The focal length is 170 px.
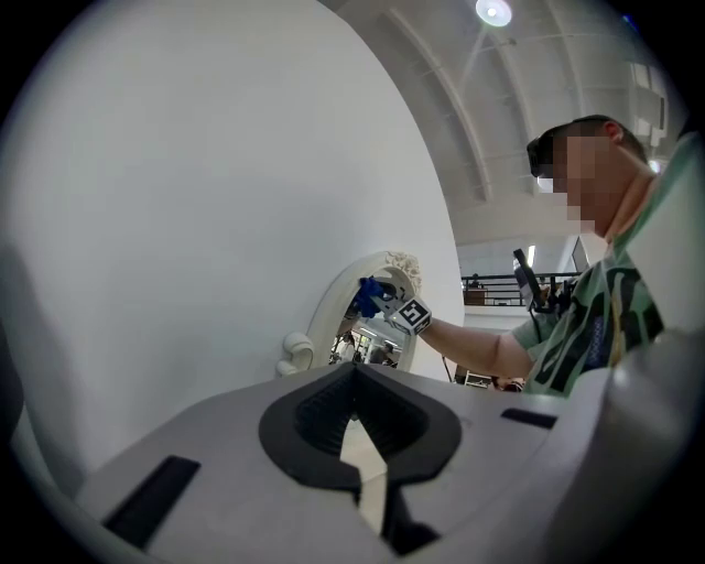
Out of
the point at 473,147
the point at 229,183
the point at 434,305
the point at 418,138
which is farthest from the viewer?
the point at 473,147

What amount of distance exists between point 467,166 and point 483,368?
527.5cm

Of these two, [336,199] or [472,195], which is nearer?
[336,199]

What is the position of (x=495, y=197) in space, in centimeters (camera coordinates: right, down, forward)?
(397.3, -236.8, 352.6)

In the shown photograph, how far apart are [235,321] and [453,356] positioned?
1.689ft

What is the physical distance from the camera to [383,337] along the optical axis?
0.585 metres

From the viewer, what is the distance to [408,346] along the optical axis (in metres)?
0.681

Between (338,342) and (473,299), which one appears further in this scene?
(473,299)

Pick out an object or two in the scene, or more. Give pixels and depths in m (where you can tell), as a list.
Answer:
- cloth [367,294]: 0.452 m
- mirror [375,329]

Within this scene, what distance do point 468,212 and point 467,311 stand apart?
2.917 meters

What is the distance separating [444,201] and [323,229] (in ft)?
4.990

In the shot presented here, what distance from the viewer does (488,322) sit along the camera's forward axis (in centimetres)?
301.8

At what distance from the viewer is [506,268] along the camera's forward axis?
407.7cm

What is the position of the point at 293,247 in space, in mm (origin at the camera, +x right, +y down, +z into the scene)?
(-129, -75, 344)

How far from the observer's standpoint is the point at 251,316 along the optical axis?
0.920 ft

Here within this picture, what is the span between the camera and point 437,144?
338.0cm

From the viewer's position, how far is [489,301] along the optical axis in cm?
356.2

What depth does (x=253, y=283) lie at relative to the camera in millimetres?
287
